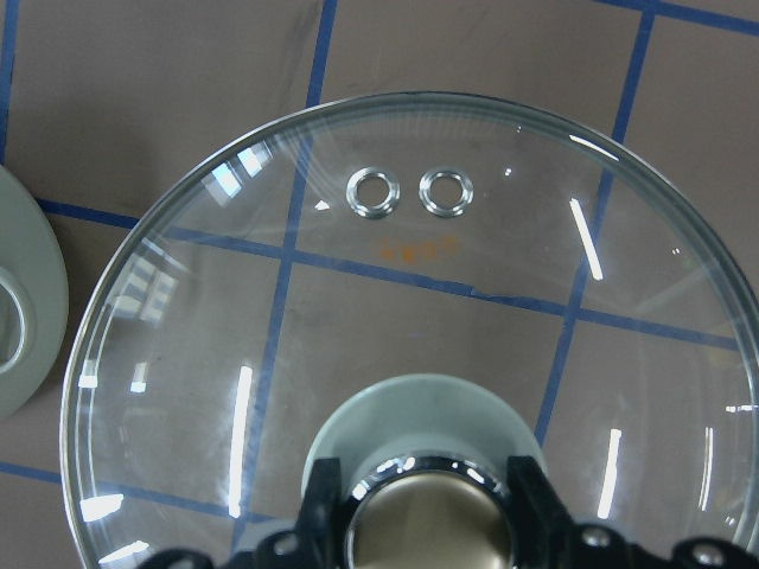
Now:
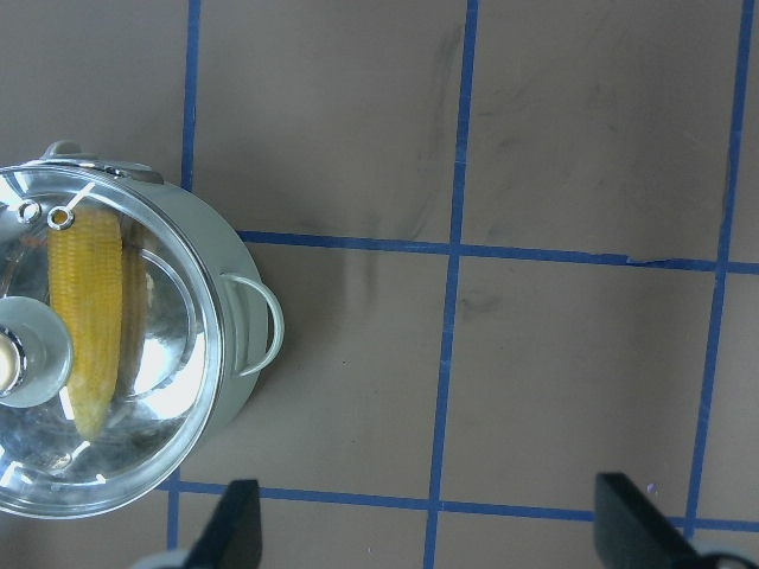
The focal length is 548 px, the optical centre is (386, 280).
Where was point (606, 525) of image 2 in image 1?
on the gripper
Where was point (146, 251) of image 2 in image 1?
out of view
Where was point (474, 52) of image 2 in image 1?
[331, 36]
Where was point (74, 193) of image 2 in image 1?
out of view
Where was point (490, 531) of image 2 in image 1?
hidden
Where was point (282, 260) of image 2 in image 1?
[99, 241]
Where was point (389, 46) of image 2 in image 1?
[235, 16]
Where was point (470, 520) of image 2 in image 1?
hidden
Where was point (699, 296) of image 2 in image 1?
[543, 340]
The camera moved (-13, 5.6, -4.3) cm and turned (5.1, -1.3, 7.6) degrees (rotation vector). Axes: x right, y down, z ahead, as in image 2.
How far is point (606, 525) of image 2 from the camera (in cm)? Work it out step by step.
Match in image 1: it moves with the camera, so can't triangulate
Depth by eye ≈ 13.7 cm
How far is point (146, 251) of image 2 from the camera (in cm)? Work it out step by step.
Match in image 1: out of view, so can't triangulate
Depth by eye ≈ 41.9 cm
